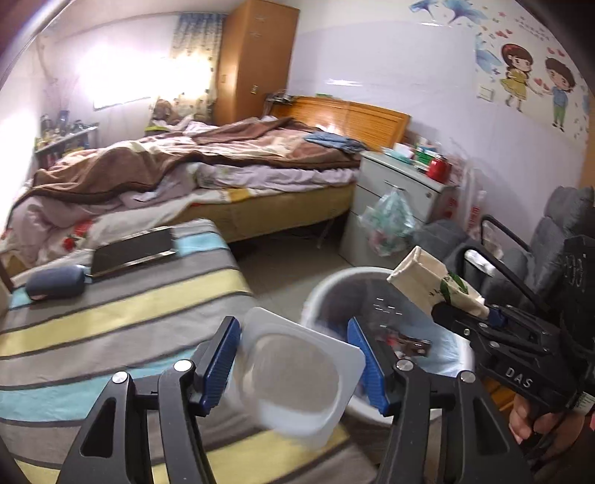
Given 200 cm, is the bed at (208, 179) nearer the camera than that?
Yes
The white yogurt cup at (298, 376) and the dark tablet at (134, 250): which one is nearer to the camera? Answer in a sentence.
The white yogurt cup sits closer.
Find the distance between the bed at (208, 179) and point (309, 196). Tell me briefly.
41.0 cm
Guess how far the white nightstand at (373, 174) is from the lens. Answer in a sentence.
It's about 89.2 cm away.
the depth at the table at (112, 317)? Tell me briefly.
About 20.7 cm from the camera.
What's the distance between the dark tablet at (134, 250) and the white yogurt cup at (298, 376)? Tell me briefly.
Around 33.2 cm.
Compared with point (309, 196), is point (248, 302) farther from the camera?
No
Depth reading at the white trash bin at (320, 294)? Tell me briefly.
Maybe 28.7 cm.
